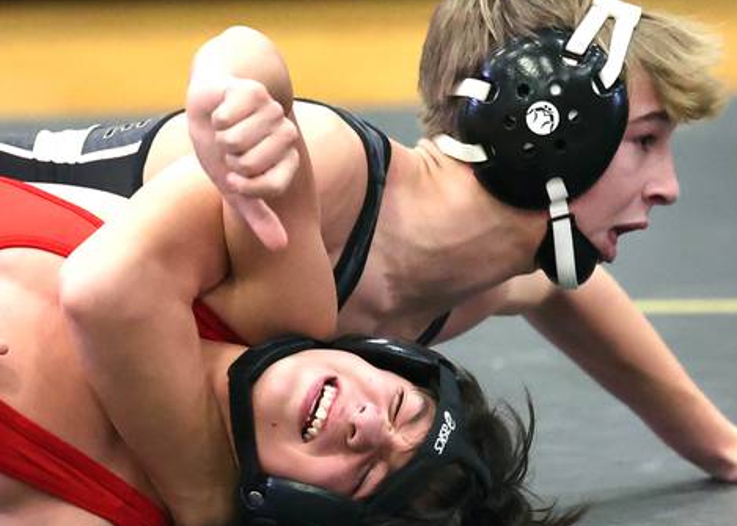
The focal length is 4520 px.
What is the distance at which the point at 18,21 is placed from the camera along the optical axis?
1970cm

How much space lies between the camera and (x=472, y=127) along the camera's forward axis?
5.76m

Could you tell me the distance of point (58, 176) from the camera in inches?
247

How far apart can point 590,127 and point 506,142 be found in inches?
4.7

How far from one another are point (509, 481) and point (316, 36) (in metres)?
12.8

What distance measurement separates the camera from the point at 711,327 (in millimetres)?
8325

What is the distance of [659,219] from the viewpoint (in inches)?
425

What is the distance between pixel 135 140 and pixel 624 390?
32.6 inches

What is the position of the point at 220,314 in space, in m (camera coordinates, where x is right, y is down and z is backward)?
(-0.18, 0.06, -5.37)

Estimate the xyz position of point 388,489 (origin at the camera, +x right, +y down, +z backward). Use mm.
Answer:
(23, 256, -5111)

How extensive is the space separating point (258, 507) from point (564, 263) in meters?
0.88

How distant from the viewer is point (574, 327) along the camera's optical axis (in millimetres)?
6445

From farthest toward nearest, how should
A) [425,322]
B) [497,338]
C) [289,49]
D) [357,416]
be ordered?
[289,49] → [497,338] → [425,322] → [357,416]

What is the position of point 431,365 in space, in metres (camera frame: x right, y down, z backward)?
(0.07, 0.12, -5.28)

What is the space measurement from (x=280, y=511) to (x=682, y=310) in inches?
144

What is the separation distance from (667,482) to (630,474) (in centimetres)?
8

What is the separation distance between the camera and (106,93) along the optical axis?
50.6ft

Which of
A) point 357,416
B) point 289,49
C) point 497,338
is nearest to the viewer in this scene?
point 357,416

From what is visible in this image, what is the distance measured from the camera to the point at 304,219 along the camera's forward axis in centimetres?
516

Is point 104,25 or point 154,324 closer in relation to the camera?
point 154,324

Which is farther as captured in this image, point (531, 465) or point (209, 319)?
point (531, 465)

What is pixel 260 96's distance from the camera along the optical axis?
468cm

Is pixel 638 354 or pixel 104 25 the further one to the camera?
pixel 104 25
